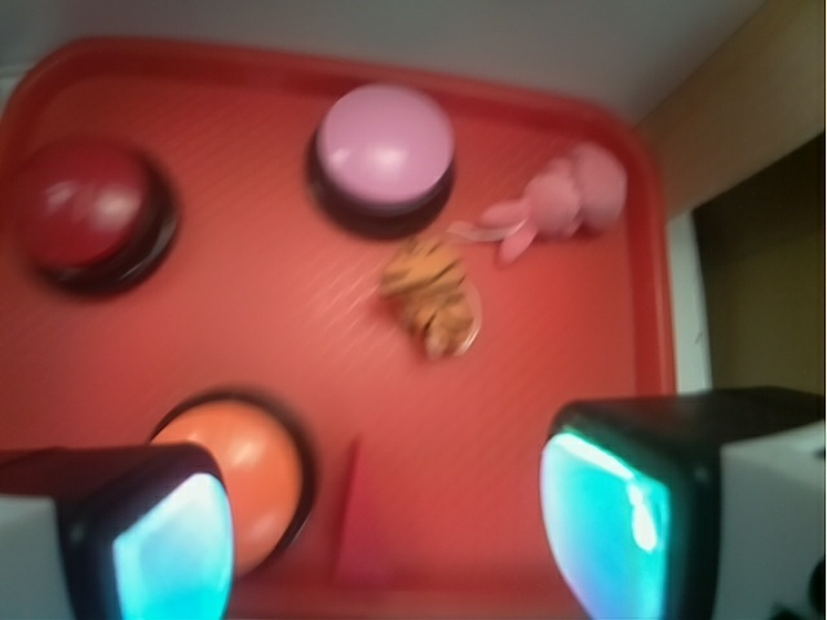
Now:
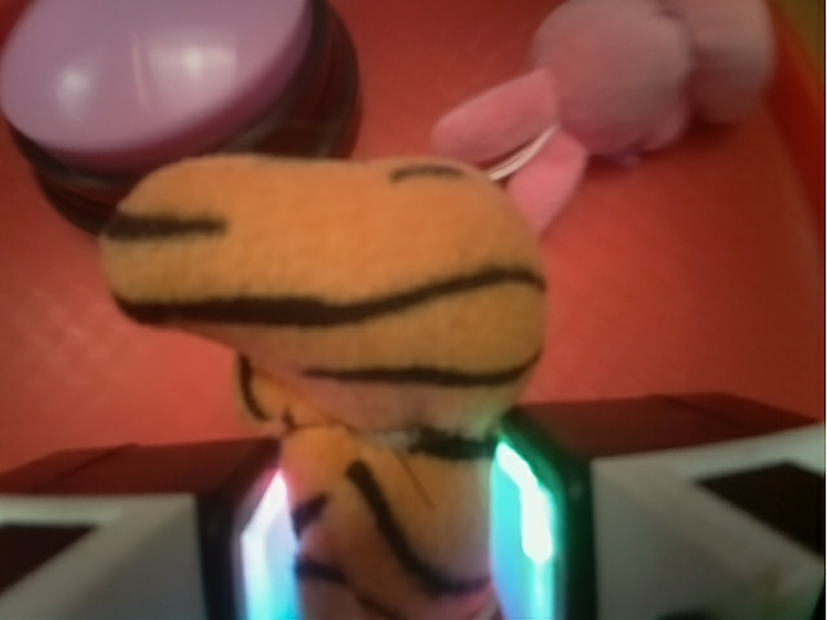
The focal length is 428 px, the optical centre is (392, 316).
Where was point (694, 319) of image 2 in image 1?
[577, 301]
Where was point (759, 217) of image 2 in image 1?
[623, 261]
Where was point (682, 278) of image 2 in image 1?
[576, 282]
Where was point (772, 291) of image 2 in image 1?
[619, 297]
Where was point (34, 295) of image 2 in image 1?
[270, 228]
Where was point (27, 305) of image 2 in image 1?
[266, 232]
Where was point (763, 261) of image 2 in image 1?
[618, 282]
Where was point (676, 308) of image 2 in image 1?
[569, 294]
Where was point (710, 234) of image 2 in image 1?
[594, 264]
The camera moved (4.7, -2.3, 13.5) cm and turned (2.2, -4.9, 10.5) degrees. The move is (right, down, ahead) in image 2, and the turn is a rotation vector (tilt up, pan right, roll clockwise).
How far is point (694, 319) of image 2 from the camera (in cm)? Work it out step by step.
In image 1: (577, 301)
Lens distortion: too large to triangulate
Depth by eye ≈ 11.9 cm
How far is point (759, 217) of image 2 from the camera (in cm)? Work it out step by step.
In image 1: (623, 261)
Lens distortion: too large to triangulate
Depth by eye ≈ 12.9 cm
